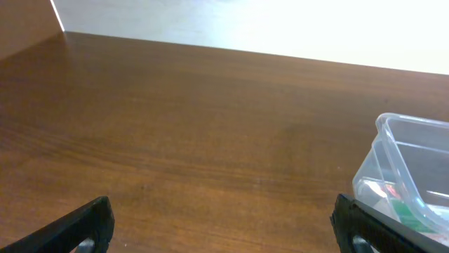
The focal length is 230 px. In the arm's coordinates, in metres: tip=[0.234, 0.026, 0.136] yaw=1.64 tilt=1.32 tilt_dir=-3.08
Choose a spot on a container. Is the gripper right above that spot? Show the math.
Container: pixel (401, 178)
Where the gripper would land: below the image
Gap right in the image ≈ 0.147 m
Gap up in the image ≈ 0.062 m
Image right, in the arm's axes = (cos(yaw), sin(yaw)) = (cos(1.64), sin(1.64)) = (-0.069, 0.998)
Image up, in the arm's axes = (-sin(yaw), cos(yaw)) = (-0.998, -0.069)
Move = gap right × image right + gap up × image up = 0.147 × (-0.069, 0.998) + 0.062 × (-0.998, -0.069) = (-0.072, 0.142) m
Goal = tip + move = (0.234, 0.026) + (-0.072, 0.142) = (0.162, 0.168) m
Distance to move = √((-0.072)² + 0.142²) = 0.159 m
Lined up (within 0.02 m)? 0.159 ≥ 0.02, so no
